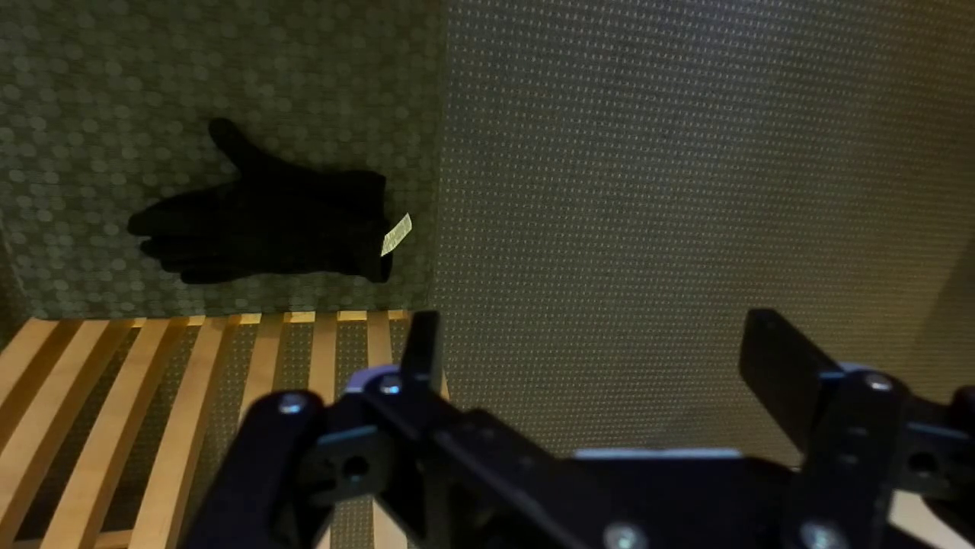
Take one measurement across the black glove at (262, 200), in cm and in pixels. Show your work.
Real size ~ 22.2 cm
Endpoints: (160, 201), (382, 199)
Size in pixels = sqrt((382 - 160)**2 + (201 - 199)**2) = 222 px
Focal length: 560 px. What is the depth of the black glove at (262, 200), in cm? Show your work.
Depth = focal length * real size / size in pixels = 560 * 22.2 / 222 = 56.0 cm
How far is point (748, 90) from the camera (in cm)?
142.5
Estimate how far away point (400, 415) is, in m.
0.106
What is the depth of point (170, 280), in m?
0.629
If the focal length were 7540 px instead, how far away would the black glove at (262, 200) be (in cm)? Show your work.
Depth = focal length * real size / size in pixels = 7540 * 22.2 / 222 = 754.0 cm
